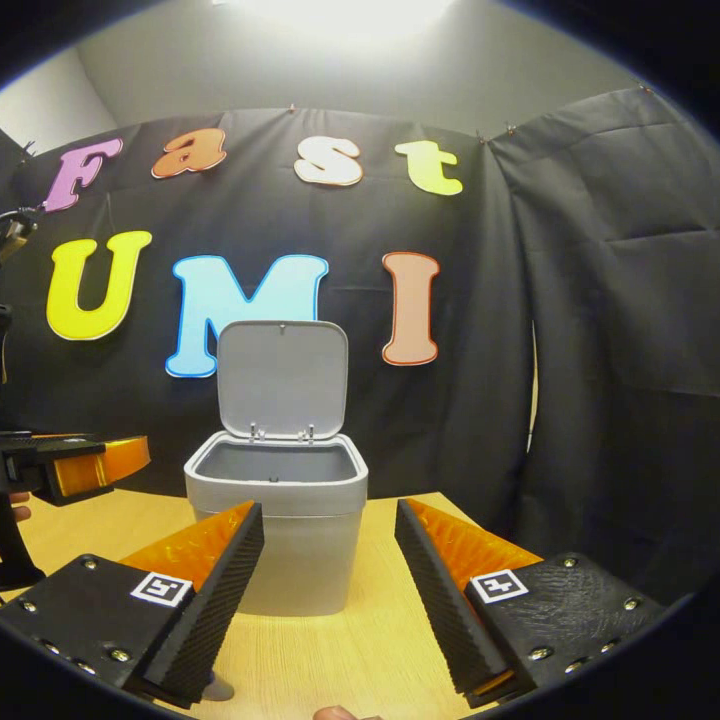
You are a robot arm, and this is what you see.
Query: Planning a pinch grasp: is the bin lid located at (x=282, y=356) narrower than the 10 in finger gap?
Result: yep
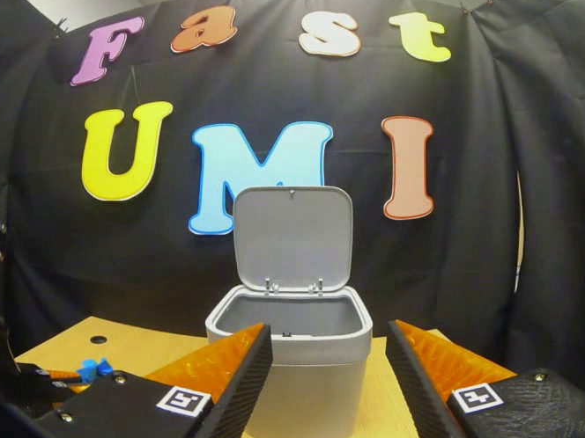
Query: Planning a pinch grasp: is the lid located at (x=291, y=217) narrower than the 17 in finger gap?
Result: yep
